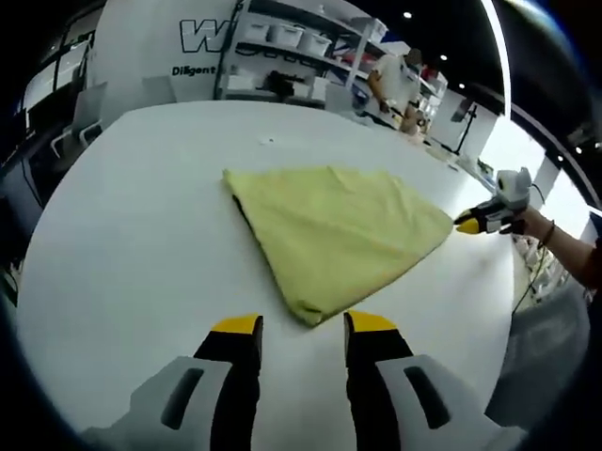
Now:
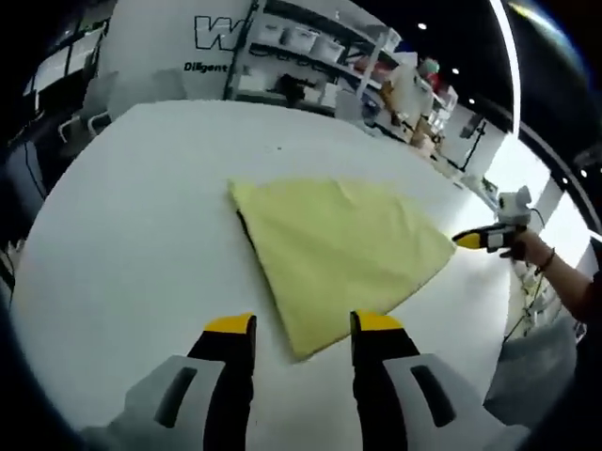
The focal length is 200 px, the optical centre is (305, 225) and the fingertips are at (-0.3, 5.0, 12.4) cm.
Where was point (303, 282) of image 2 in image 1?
[302, 257]
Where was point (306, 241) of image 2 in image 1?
[303, 220]
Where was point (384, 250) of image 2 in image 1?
[382, 227]
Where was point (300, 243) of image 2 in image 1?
[298, 222]
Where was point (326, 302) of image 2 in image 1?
[328, 277]
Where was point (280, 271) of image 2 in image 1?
[279, 249]
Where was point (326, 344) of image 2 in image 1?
[330, 317]
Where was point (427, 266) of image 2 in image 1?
[427, 241]
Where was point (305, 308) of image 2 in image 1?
[306, 283]
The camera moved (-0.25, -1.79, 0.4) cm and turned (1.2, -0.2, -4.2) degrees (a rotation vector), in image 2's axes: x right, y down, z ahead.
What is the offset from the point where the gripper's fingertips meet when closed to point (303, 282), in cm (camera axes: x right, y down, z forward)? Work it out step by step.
Match in image 1: (302, 257)
Lens distortion: small
With the camera's turn undone = (302, 257) rotated by (-1.2, 0.2, 4.2) degrees = (300, 261)
Disparity in y = 261 - 282 = -21 px
Pixels from centre = 261 - 225 = 36 px
Depth = (focal length × move down - pixels from centre × move ahead) / disparity = (200 × (-1.79) - 36 × 0.4) / (-21) = (-358 - 14.4) / (-21) = -372.4 / (-21) = 17.7 cm
Right of the camera ≈ -0.2 cm
Down from the camera ≈ 5.2 cm
Offset = (right, down, depth) - fingertips = (-0.2, 5.2, 17.7) - (-0.3, 5.0, 12.4) = (0.1, 0.2, 5.3) cm
Between the fingers? no
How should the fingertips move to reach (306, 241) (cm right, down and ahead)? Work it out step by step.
Match in image 1: (303, 220)
Lens distortion: small
With the camera's turn undone = (303, 220) rotated by (-1.2, 0.2, 4.2) degrees = (304, 224)
Disparity in y = 224 - 241 = -17 px
Pixels from centre = 224 - 225 = -1 px
Depth = (focal length × move down - pixels from centre × move ahead) / disparity = (200 × (-1.79) - (-1) × 0.4) / (-17) = (-358 - (-0.4)) / (-17) = -357.6 / (-17) = 21.0 cm
Right of the camera = (x - centre x) × depth / focal length = (306 - 305) × 21.0 / 200 = 0.1 cm
Down from the camera = (y - centre y) × depth / focal length = (241 - 225) × 21.0 / 200 = 1.7 cm
Offset = (right, down, depth) - fingertips = (0.1, 1.7, 21.0) - (-0.3, 5.0, 12.4) = (0.4, -3.3, 8.6) cm
Between the fingers? no
